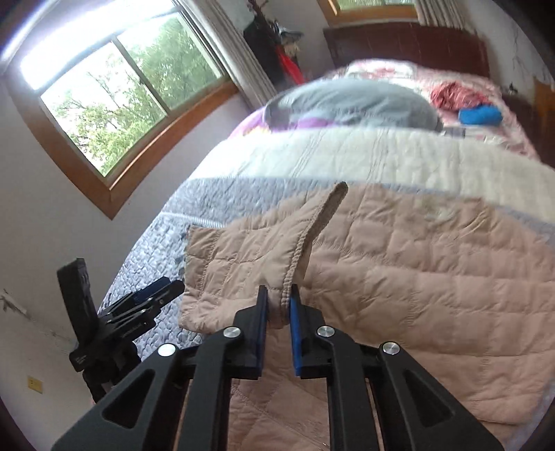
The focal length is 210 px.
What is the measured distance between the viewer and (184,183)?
0.68 metres

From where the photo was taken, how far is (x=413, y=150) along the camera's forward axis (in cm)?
34.0

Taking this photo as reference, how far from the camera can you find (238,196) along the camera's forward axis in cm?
47.2

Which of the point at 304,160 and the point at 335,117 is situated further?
the point at 335,117

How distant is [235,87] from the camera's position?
1.50m

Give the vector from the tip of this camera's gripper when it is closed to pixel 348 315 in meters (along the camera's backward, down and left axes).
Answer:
(-0.079, 0.047, -0.075)

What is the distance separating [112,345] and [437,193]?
1.530ft

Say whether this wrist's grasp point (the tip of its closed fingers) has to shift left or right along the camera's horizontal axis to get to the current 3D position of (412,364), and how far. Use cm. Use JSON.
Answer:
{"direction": "right", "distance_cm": 4.5}

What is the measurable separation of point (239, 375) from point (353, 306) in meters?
0.18

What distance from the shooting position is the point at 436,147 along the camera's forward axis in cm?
31.6

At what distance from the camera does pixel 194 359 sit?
64 millimetres

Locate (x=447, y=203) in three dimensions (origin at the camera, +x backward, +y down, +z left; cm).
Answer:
(-23.7, -5.0, -25.0)

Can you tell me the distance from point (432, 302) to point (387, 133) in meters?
0.39

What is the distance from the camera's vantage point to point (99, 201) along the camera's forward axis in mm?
937

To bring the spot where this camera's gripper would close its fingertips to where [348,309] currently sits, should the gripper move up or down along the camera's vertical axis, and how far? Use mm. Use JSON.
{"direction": "down", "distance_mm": 42}

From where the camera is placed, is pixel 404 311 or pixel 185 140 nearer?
pixel 404 311

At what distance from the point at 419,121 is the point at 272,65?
5.629 feet

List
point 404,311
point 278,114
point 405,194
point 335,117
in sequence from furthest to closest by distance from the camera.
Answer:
point 278,114 > point 335,117 > point 405,194 > point 404,311

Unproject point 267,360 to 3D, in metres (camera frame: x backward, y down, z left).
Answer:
(-0.222, 0.147, 0.012)

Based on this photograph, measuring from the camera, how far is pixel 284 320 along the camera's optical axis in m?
0.12

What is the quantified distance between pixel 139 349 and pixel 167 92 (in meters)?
1.66

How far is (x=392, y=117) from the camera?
1.791 ft

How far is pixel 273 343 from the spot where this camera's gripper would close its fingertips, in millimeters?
137

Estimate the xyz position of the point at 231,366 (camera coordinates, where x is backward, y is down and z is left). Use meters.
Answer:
(-0.062, 0.044, 0.016)

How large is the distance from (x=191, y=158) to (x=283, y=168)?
1.17 metres

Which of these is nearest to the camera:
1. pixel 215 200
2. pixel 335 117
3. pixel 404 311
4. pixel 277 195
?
pixel 404 311

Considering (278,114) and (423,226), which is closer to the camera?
(423,226)
